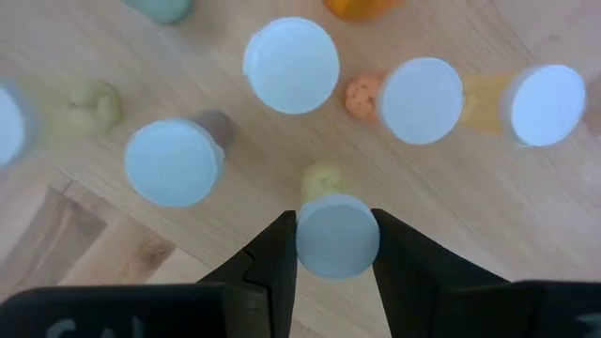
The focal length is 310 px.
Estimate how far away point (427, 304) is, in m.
0.065
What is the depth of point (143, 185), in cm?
8.9
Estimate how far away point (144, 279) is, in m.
0.209
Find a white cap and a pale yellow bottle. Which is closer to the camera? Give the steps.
White cap: pixel (291, 54), depth ~ 8.6 cm
Pale yellow bottle: pixel (53, 114), depth ~ 13.6 cm
Comparison: 8.6 < 13.6
Answer: white cap
